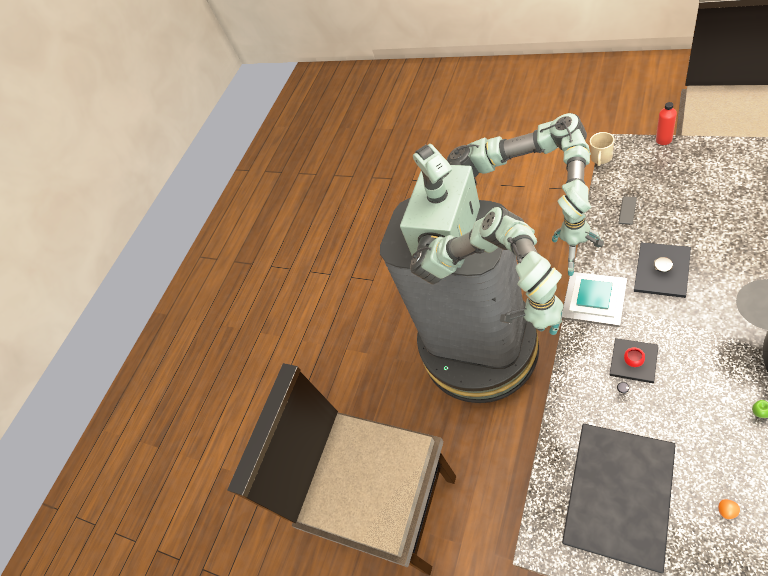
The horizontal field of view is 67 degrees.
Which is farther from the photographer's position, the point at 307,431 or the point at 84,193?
the point at 84,193

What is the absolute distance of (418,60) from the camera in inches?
167.78

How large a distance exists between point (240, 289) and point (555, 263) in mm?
1852

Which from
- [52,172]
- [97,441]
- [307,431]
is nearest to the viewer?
[307,431]

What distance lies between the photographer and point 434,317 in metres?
2.285

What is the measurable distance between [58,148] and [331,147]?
5.564 ft

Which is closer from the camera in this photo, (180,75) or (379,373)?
(379,373)

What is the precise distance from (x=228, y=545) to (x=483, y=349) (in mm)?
1502

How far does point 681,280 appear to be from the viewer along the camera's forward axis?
1928 mm

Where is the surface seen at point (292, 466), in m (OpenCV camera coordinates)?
(-0.322, 0.628, 2.028)

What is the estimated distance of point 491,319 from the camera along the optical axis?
2165 millimetres

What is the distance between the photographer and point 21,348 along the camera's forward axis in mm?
3462

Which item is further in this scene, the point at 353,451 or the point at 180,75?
the point at 180,75

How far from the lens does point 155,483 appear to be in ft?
9.734

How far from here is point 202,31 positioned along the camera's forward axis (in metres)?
4.461

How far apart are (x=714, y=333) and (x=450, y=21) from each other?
293.8 cm

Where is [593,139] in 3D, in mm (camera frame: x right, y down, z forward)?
(833, -590, 2293)

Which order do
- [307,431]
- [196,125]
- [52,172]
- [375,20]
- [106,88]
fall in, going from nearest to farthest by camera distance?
1. [307,431]
2. [52,172]
3. [106,88]
4. [375,20]
5. [196,125]

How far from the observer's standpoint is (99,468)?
3113 mm

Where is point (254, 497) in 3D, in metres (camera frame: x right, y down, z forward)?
(-0.412, 0.667, 1.836)

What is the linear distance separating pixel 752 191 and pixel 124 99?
3.695 metres

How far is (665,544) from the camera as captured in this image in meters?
1.546

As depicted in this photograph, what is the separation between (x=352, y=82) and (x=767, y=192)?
3054 millimetres
